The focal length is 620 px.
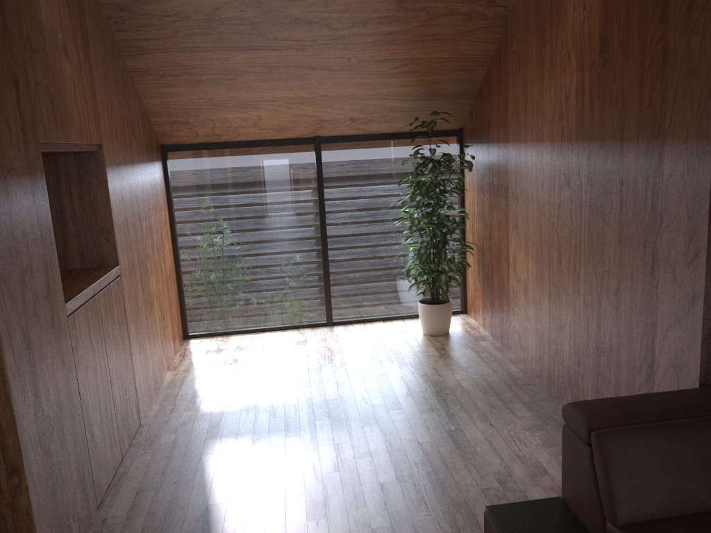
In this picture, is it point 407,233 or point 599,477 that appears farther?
point 407,233

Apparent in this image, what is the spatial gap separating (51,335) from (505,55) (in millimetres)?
3099

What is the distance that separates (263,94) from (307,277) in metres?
1.54

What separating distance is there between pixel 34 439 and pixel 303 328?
10.2 ft

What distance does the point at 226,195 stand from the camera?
192 inches

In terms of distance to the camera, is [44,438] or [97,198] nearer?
[44,438]

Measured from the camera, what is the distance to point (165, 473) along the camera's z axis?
292cm

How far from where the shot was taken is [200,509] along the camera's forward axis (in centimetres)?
262

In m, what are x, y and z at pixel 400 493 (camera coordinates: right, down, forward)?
(0.15, 0.96, 2.65)

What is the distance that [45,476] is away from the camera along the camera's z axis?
7.07 ft

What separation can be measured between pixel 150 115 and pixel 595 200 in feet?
10.1

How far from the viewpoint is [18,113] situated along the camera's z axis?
7.13 feet

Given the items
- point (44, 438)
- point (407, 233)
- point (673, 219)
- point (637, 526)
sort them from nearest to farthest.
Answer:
point (637, 526)
point (44, 438)
point (673, 219)
point (407, 233)

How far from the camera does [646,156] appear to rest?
2.51 meters

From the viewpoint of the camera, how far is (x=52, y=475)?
87.2 inches

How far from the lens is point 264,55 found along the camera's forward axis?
153 inches

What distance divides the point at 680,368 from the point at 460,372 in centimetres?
172

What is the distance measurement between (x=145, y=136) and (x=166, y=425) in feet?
6.49

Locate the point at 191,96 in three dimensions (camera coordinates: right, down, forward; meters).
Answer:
(-1.19, -1.18, 4.20)

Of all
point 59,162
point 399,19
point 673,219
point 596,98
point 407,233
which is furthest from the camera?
point 407,233

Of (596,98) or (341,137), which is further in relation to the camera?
(341,137)

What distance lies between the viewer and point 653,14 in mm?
2391

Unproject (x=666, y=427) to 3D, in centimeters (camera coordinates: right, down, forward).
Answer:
(95, 50, 195)
